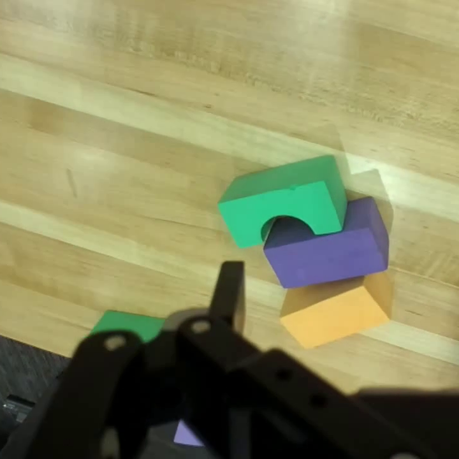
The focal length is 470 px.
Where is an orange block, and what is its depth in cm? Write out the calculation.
Location: (331, 310)
Endpoints: (281, 321), (391, 301)
Size in pixels = √((391 − 281)² + (321 − 301)²) = 112 px
True size ≈ 8.2 cm
Depth = focal length × true size / size in pixels = 470 × 8.2 / 112 = 34.4 cm
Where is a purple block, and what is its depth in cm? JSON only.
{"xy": [311, 259], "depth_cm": 30.8}
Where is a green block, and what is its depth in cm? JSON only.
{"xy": [294, 190], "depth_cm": 28.5}
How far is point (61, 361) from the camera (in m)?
2.34
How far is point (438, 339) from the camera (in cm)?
37.7
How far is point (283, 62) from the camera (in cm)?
28.0
